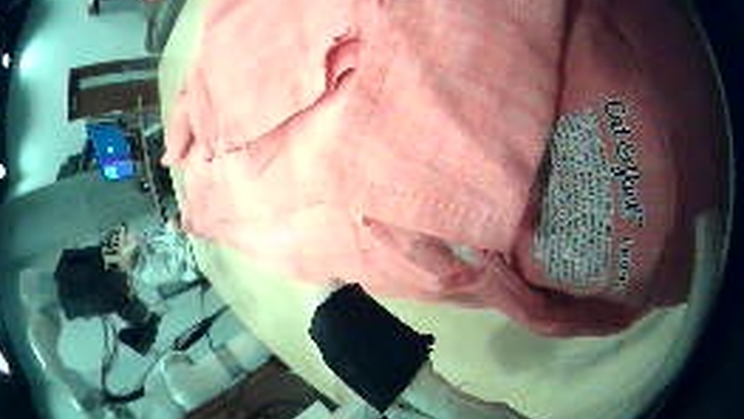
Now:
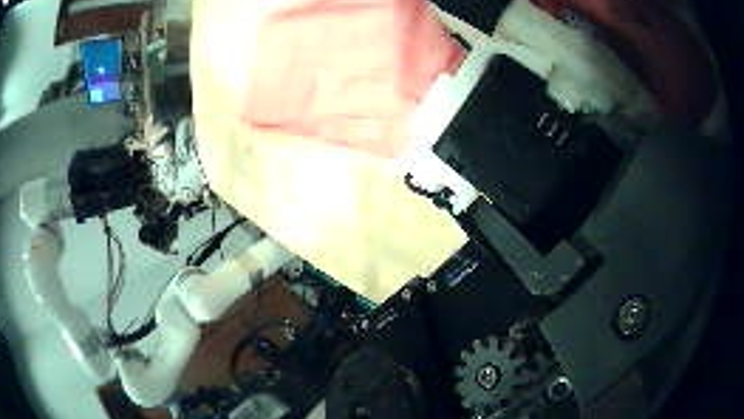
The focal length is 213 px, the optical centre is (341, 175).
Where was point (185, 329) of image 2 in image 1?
[173, 409]
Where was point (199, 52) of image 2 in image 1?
[168, 149]
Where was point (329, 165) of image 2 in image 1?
[257, 280]
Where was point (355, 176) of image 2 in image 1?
[277, 297]
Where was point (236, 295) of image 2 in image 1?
[215, 386]
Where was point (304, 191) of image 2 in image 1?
[251, 298]
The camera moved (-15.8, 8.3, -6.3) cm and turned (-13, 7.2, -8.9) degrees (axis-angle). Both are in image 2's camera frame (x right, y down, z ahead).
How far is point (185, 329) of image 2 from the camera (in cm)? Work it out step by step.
Same point in image 1: (173, 409)
Lens distortion: too large to triangulate
Estimated depth: about 33.4 cm
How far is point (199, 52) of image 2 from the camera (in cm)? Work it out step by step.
Same point in image 1: (168, 149)
Lens distortion: too large to triangulate
Estimated depth: about 50.3 cm
